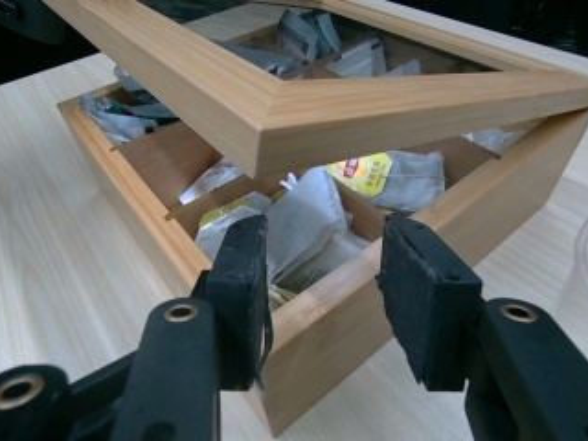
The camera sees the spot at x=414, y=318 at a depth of 0.079 m.
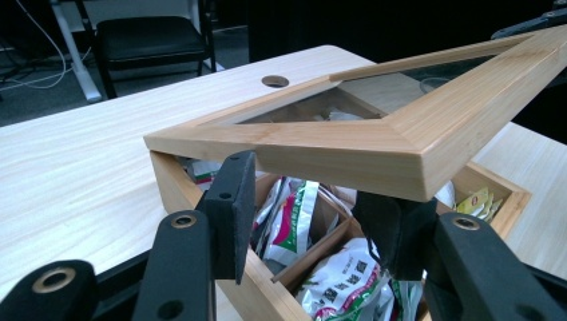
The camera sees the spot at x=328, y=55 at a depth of 0.639 m.
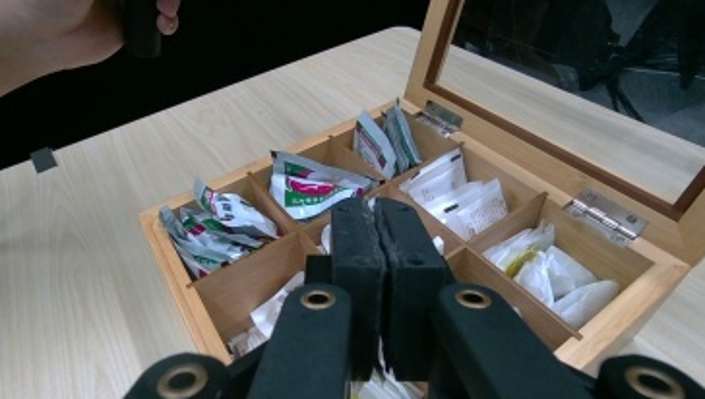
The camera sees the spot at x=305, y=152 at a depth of 0.315 m.
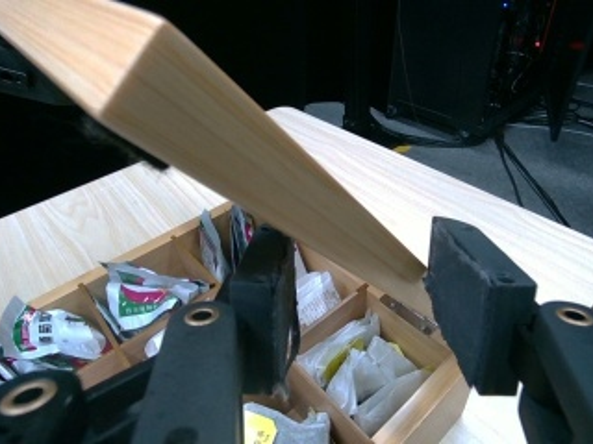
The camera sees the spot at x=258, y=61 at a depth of 1.432 m.
